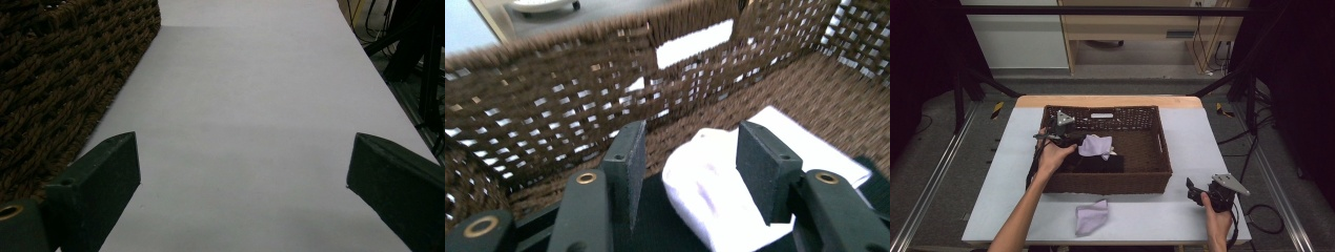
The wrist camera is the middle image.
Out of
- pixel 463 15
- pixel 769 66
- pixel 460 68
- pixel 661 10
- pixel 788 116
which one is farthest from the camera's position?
pixel 463 15

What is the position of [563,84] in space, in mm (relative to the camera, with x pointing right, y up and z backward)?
(-70, 28, -151)

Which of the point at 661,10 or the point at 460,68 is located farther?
the point at 661,10

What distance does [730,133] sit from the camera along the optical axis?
0.188 metres

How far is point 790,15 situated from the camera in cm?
22.0

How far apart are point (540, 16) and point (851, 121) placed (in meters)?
1.924

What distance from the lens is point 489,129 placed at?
14.7 cm

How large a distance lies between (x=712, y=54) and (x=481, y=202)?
0.660 ft

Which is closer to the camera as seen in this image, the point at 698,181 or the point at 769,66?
the point at 698,181

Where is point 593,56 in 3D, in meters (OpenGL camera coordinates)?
(-0.049, 0.046, -0.149)

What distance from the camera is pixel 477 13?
3.319ft

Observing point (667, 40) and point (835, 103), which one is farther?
point (835, 103)

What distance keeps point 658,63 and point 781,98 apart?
14.5 cm

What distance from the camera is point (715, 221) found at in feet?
0.445

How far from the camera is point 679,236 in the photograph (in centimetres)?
16.1

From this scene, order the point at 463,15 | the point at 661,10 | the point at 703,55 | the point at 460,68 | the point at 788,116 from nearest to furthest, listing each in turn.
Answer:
the point at 460,68 < the point at 661,10 < the point at 703,55 < the point at 788,116 < the point at 463,15

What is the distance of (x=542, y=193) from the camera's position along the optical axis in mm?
188

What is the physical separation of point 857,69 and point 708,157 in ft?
0.760

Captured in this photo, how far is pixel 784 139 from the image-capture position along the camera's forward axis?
0.157 meters

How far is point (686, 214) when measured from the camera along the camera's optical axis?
14.1 cm

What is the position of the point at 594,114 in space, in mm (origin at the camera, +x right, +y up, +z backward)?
(-58, 10, -180)

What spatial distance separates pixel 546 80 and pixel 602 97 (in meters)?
0.041

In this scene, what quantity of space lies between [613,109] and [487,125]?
8.3cm
